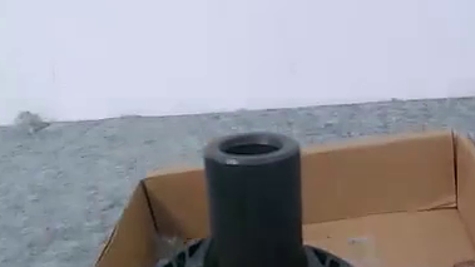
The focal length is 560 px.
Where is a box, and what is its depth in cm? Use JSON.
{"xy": [387, 174], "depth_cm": 27.5}
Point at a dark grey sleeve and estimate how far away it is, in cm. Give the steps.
Location: (251, 221)
Edges: (209, 233), (301, 227)
Span in the image = √((301 − 209)² + (233 − 227)²) = 92 px
True span ≈ 1.8 cm
Depth = focal length × true span / span in the image = 560 × 1.8 / 92 = 11.0 cm
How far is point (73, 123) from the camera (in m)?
0.486
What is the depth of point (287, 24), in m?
0.408
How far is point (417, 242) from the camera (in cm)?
26.1
